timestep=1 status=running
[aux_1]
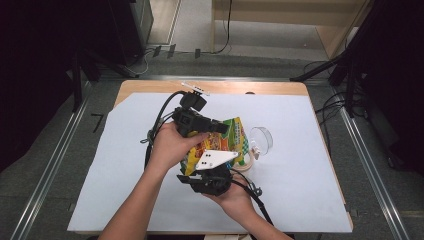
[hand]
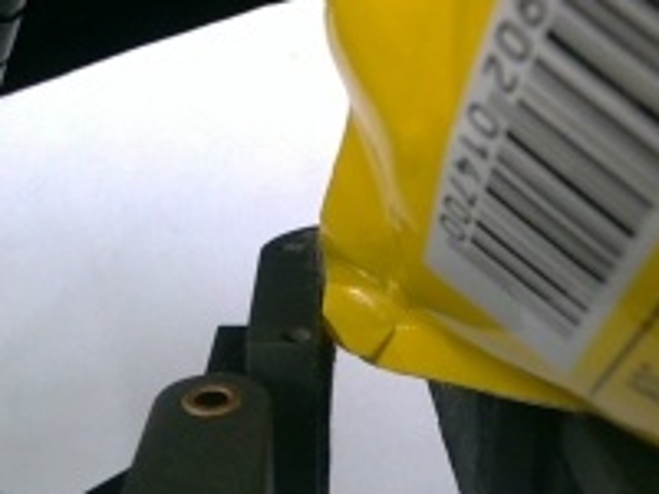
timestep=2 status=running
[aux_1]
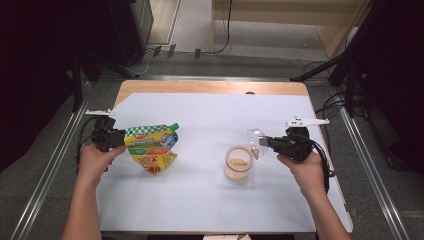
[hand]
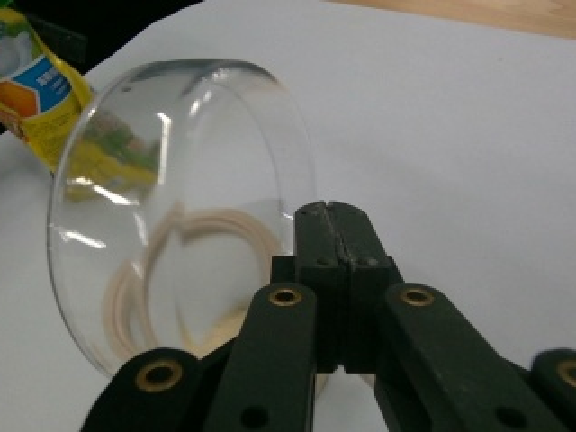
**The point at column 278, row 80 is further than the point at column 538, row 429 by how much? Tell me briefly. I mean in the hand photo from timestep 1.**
Roughly 27.1 cm farther from the camera.

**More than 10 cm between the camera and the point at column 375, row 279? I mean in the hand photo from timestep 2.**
No.

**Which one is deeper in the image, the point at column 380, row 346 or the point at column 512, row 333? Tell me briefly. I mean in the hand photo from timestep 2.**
Farther: the point at column 512, row 333

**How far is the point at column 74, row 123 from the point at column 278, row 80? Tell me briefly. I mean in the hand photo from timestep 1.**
roughly 10.2 cm

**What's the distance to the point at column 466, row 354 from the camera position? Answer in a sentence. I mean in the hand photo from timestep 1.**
Its depth is about 7.5 cm.

